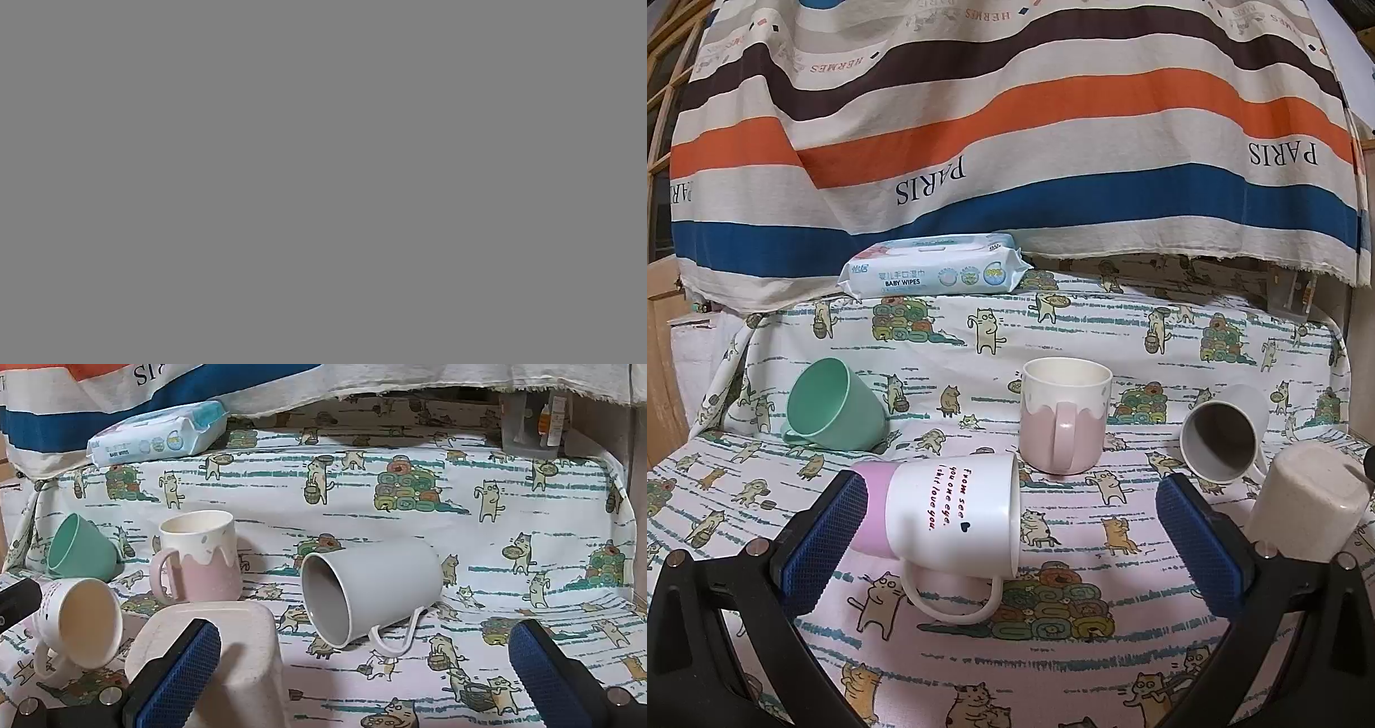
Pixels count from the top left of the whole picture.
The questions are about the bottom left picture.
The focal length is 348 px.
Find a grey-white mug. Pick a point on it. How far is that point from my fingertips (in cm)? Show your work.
Where the fingertips would meet: at (368, 617), depth ≈ 12.9 cm
Grey-white mug: at (375, 591), depth ≈ 26.8 cm
Ahead = object depth - fingertip depth = 26.8 - 12.9 = 13.9 cm
Right of the fingertips ≈ 0.6 cm
Down from the fingertips ≈ 1.9 cm
Distance = sqrt(ahead^2 + right^2 + down^2) = sqrt(13.9^2 + 0.6^2 + 1.9^2) = 14.0 cm
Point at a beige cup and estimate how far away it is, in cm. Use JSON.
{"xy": [230, 710], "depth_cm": 10.7}
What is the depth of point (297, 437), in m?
0.472
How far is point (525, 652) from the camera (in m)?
0.094
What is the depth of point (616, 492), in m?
0.363
